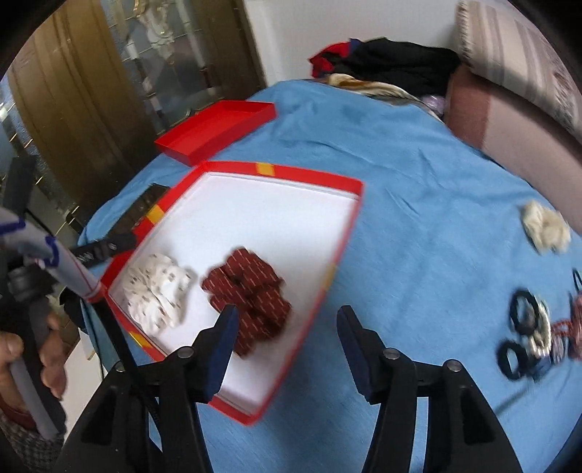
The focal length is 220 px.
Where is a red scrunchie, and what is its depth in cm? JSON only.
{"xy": [251, 291], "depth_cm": 17.5}
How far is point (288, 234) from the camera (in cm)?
24.2
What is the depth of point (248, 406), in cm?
15.1
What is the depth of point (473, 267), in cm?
18.3
